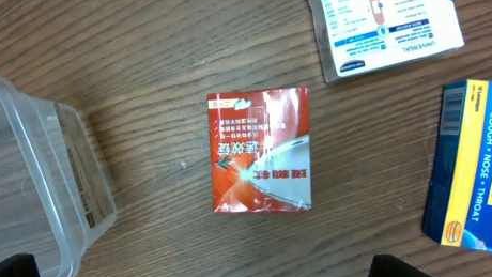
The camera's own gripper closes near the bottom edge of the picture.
Q: Which way to the small red box located at x=259, y=120 from the tool tip, left or right?
A: Right.
Q: How far away along the pointing direction is the small red box located at x=259, y=120 from the gripper fingertips, in cm?
A: About 15.7 centimeters.
